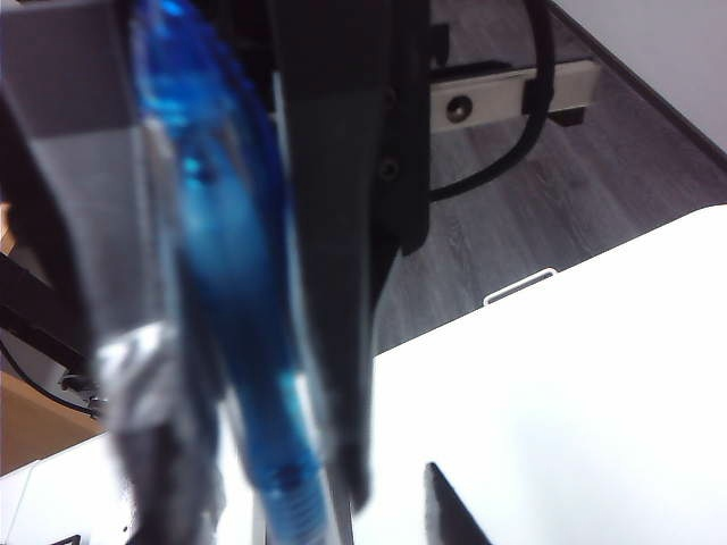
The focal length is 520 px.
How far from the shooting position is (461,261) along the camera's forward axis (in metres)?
1.550

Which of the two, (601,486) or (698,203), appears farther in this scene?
(698,203)

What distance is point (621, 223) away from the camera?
1.374m

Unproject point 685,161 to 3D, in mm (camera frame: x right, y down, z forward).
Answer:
(856, -296, 1409)

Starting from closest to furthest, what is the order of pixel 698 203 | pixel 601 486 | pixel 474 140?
pixel 601 486
pixel 698 203
pixel 474 140

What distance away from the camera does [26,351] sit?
41.5cm

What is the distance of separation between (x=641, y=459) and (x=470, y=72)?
0.398m

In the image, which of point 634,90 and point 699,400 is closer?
point 699,400

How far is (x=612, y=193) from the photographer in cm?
145.1

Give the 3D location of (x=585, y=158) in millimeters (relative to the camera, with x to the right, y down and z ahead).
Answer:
(659, -344, 1586)

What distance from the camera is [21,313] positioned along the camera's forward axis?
0.398 m

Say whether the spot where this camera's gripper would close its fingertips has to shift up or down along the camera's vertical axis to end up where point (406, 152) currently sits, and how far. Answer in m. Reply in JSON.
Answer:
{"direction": "up", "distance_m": 0.064}

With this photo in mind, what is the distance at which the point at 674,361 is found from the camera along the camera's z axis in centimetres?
45.2

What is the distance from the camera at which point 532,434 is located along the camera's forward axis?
469 millimetres

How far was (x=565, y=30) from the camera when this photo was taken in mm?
2106

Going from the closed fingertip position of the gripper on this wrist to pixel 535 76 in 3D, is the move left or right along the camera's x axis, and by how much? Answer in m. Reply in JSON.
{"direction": "right", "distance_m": 0.051}

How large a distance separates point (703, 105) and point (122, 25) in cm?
172.3

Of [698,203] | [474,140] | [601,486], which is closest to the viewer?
[601,486]

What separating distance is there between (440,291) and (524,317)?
0.973 m

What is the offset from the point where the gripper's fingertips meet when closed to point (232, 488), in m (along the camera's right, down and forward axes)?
(-0.125, 0.174, 0.408)

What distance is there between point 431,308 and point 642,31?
3.690 feet

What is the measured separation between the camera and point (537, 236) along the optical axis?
1.473 meters

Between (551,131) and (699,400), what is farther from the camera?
(551,131)

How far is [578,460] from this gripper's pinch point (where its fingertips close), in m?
0.407

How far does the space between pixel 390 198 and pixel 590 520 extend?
393 millimetres

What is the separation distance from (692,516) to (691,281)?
0.214 meters

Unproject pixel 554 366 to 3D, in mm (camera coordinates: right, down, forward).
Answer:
(178, 92, 500)
